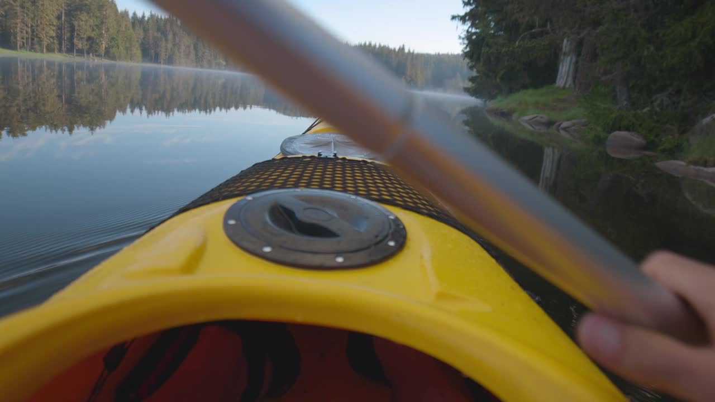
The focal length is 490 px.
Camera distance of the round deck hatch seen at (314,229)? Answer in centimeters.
about 53.9 centimetres

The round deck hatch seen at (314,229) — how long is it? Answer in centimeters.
about 20.0 centimetres

